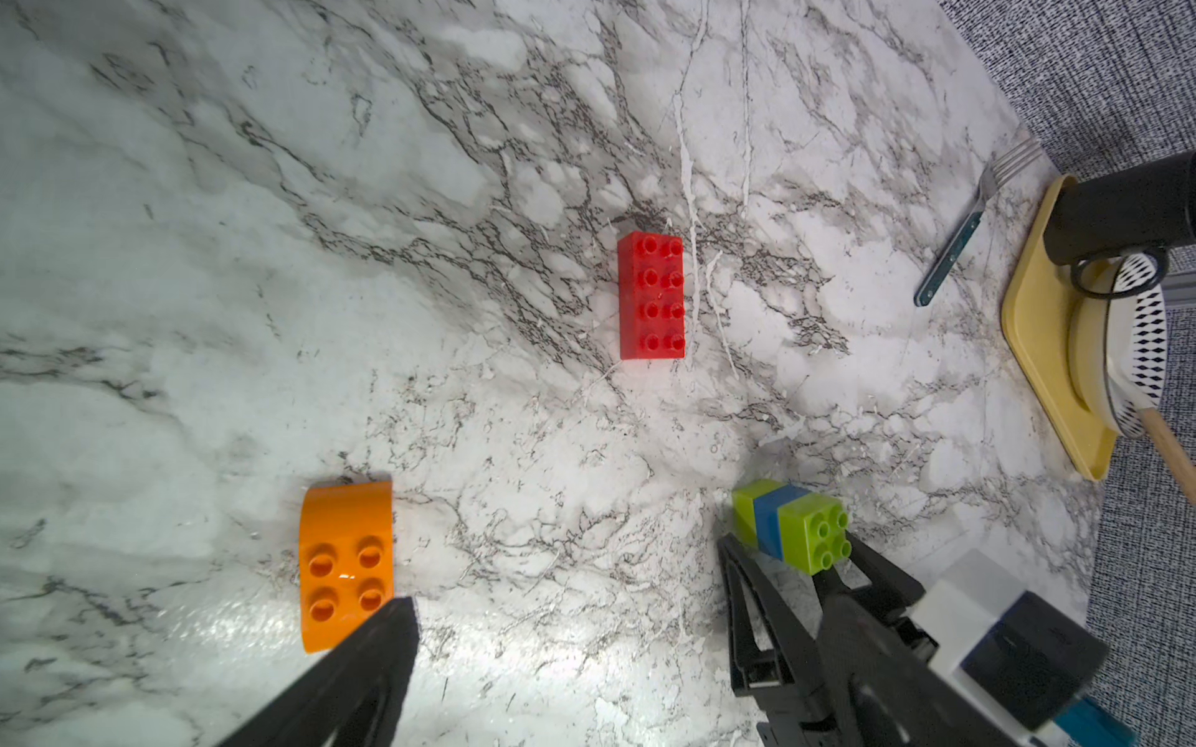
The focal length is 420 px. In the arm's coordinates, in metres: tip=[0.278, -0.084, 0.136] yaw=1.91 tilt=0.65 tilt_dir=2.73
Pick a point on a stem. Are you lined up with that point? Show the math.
Stem: at (787, 530)
Going straight down, the gripper lands at: (494, 489)
Error right in the picture ≈ 0.150 m
Error up in the picture ≈ -0.029 m
Picture right, in the arm's axes = (cos(yaw), sin(yaw)) = (cos(1.91), sin(1.91)) = (-0.333, 0.943)
Picture up, in the arm's axes = (-sin(yaw), cos(yaw)) = (-0.943, -0.333)
Move = error right · picture right + error up · picture up = 0.150 · (-0.333, 0.943) + (-0.029) · (-0.943, -0.333) = (-0.023, 0.151) m
New position = tip + move = (0.278, -0.084) + (-0.023, 0.151) = (0.255, 0.067) m
Length of the move = √((-0.023)² + 0.151²) = 0.153 m
Lined up (within 0.02 m)? 0.153 ≥ 0.02, so no
